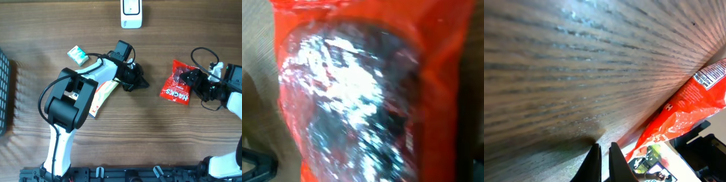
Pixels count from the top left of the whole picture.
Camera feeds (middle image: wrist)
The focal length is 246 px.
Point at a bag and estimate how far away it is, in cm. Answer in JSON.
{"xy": [367, 93], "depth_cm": 8.0}
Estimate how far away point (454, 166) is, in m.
0.092
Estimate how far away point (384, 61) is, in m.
0.075
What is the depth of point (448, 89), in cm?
8.0
